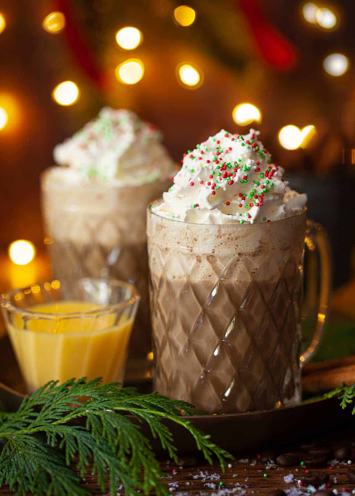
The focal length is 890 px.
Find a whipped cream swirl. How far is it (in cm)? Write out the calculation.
Location: (230, 184)
Edges: (163, 194), (305, 194)
Size in the image = 305 - 163 = 142 px
Physical size ≈ 6.7 cm
Depth = focal length × physical size / size in the image = 890 × 6.7 / 142 = 42.0 cm
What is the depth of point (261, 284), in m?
0.42
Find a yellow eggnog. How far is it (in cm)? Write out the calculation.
Location: (69, 342)
Edges: (12, 343), (128, 340)
Size in the image = √((128 - 12)² + (343 - 340)²) = 116 px
Physical size ≈ 6.1 cm
Depth = focal length × physical size / size in the image = 890 × 6.1 / 116 = 46.8 cm
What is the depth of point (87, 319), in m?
0.46
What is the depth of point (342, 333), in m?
0.55
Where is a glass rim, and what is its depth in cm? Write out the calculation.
Location: (222, 225)
Edges: (148, 212), (302, 215)
Size in the image = √((302 - 148)² + (215 - 212)²) = 154 px
Physical size ≈ 7.3 cm
Depth = focal length × physical size / size in the image = 890 × 7.3 / 154 = 42.2 cm
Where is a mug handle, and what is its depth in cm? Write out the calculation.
Location: (325, 258)
Edges: (307, 361), (320, 224)
Size in the image = √((320 - 307)² + (361 - 224)²) = 138 px
Physical size ≈ 7.7 cm
Depth = focal length × physical size / size in the image = 890 × 7.7 / 138 = 49.7 cm
